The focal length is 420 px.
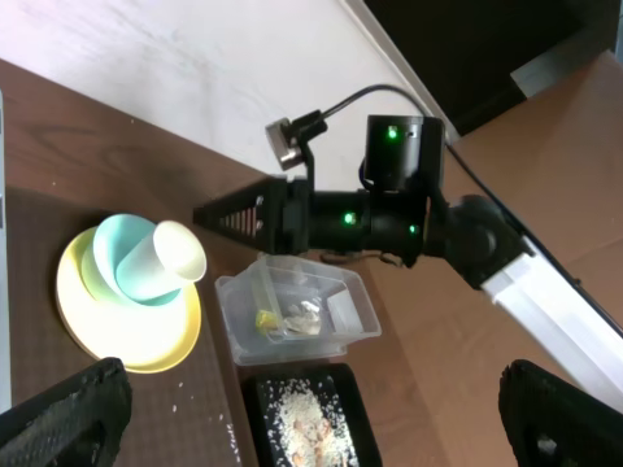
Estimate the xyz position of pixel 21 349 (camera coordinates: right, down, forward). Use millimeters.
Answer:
(-265, 106, 381)

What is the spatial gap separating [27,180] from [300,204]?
0.333m

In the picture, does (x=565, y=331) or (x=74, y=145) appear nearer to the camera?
(x=565, y=331)

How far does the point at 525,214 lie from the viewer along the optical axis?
1017 mm

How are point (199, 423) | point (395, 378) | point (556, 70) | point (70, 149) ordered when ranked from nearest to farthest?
point (199, 423) → point (70, 149) → point (395, 378) → point (556, 70)

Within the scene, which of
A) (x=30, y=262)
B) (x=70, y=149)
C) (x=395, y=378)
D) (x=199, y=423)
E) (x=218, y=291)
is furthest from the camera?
(x=395, y=378)

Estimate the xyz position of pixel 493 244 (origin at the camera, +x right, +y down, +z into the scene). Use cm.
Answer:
(14.3, 0.9, 33.1)

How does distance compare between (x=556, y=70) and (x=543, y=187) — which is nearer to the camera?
(x=543, y=187)

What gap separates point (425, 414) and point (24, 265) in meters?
0.920

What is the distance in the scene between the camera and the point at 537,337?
1.157ft

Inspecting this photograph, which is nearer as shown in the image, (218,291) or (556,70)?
(218,291)

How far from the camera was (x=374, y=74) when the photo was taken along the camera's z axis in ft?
2.624

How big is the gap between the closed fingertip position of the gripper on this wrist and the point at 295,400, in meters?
0.595

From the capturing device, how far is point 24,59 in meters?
0.534

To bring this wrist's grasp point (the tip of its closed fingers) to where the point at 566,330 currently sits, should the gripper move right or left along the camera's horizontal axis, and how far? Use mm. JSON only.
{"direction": "right", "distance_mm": 210}

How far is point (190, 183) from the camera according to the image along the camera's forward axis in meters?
0.711

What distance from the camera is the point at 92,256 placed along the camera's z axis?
44.8cm

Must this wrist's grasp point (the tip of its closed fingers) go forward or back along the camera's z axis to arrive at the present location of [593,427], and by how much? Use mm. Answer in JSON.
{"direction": "back", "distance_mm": 31}

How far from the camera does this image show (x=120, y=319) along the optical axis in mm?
473

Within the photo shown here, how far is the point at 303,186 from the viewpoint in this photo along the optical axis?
1.174 ft

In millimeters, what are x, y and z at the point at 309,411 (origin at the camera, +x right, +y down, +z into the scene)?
(-3, 280, 661)

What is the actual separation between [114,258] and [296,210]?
24.9 cm

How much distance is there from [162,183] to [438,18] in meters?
0.635

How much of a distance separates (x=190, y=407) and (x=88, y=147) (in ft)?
1.207

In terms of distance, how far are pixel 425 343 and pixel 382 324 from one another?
4.78 inches

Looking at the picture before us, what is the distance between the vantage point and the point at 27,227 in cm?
44.3

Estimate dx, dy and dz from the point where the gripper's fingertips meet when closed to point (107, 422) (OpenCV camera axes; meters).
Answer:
(-0.042, 0.006, -0.008)
